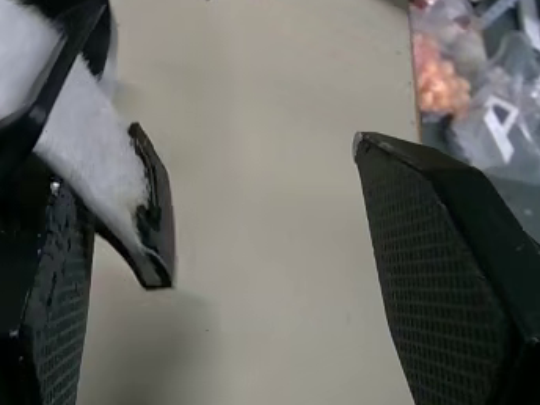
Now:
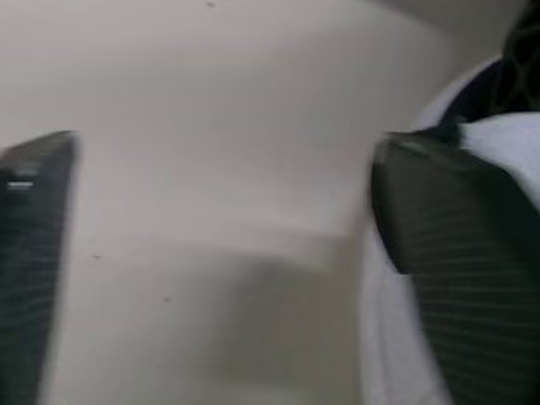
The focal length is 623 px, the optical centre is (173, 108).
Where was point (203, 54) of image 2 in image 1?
out of view
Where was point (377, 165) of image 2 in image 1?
on the gripper
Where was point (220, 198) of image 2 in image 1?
out of view
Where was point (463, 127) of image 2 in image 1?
on the gripper
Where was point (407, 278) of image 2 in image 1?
on the gripper
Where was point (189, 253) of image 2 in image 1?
out of view
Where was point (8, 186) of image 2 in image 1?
on the gripper
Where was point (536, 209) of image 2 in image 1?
on the gripper
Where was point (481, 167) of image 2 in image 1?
on the gripper
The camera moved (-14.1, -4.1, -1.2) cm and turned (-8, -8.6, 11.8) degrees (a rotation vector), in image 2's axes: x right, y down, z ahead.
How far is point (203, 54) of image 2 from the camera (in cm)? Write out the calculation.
Match in image 1: out of view, so can't triangulate
Depth ~ 15.3 cm
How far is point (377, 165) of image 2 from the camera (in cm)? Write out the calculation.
Match in image 1: it moves with the camera, so can't triangulate
Depth ~ 10.5 cm
